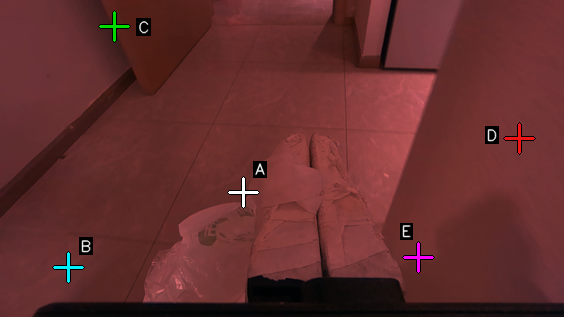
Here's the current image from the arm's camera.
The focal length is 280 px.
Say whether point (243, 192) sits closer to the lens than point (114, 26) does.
Yes.
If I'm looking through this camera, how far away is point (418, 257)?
Point (418, 257) sits about 41.7 centimeters away.
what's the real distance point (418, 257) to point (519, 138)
Just about 25.9 centimeters.
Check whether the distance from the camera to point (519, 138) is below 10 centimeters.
No.
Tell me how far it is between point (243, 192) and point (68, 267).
My estimate is 57.2 centimeters.
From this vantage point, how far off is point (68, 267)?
It's roughly 85.8 centimeters from the lens.
